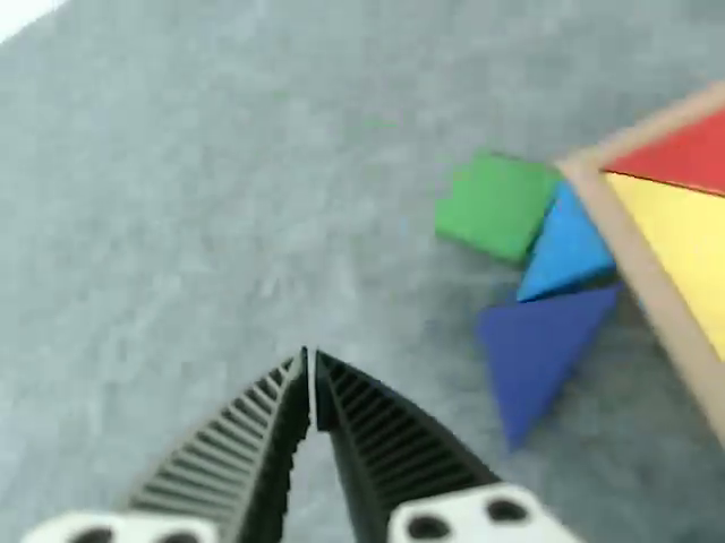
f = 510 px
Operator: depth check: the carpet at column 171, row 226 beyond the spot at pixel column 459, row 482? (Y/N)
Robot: Y
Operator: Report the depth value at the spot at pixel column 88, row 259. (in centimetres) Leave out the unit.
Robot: 26.1
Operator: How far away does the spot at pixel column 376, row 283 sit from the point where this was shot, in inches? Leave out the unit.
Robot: 8.0
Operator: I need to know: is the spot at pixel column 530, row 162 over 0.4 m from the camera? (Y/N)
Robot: N
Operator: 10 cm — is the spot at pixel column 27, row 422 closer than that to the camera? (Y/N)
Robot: N
